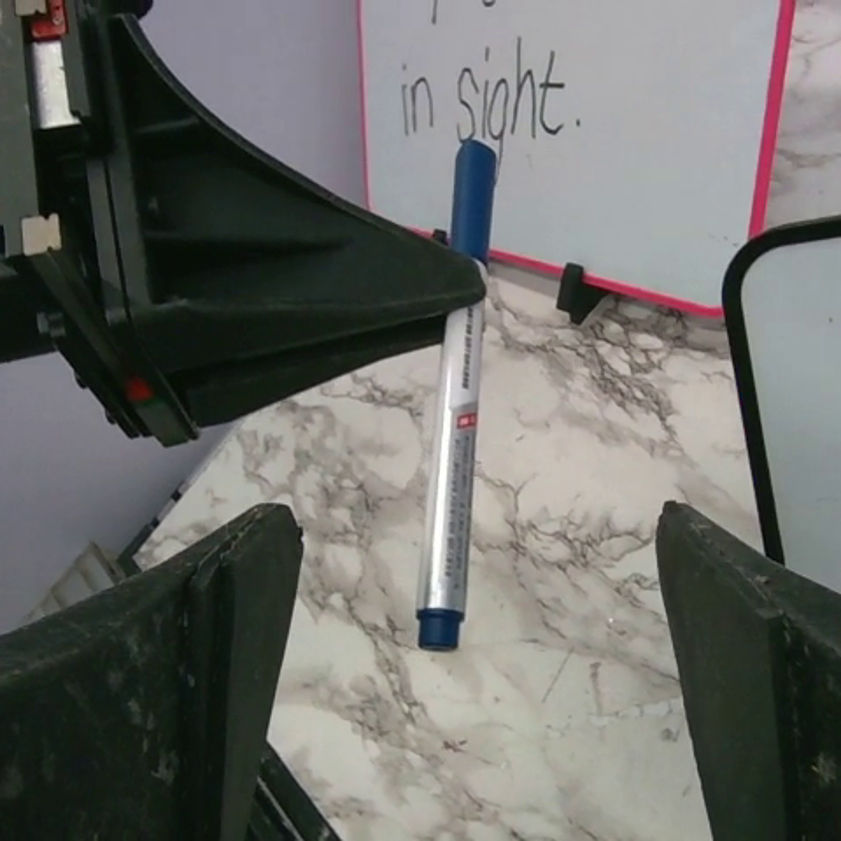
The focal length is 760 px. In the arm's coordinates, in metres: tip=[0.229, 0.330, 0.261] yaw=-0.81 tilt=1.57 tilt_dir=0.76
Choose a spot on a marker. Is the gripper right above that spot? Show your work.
Marker: pixel (452, 456)
Going straight down, the gripper lands at: (770, 802)
Offset right in the image ≈ -0.010 m
Offset up in the image ≈ 0.025 m
Image right, in the arm's axes = (cos(yaw), sin(yaw)) = (cos(-0.81), sin(-0.81)) = (0.689, -0.724)
Image up, in the arm's axes = (-sin(yaw), cos(yaw)) = (0.724, 0.689)
Move = offset right × image right + offset up × image up = -0.010 × (0.689, -0.724) + 0.025 × (0.724, 0.689) = (0.011, 0.024) m
Target = tip + move = (0.229, 0.330) + (0.011, 0.024) = (0.240, 0.354) m
Distance to move = √(0.011² + 0.024²) = 0.026 m
Lined up (within 0.02 m)? 0.026 ≥ 0.02, so no
